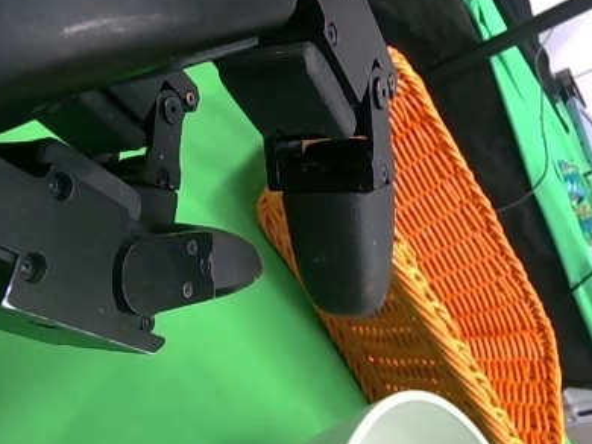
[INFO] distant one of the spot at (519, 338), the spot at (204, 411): the spot at (519, 338)
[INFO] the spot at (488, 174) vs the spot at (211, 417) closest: the spot at (211, 417)
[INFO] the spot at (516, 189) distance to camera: 34.8 inches
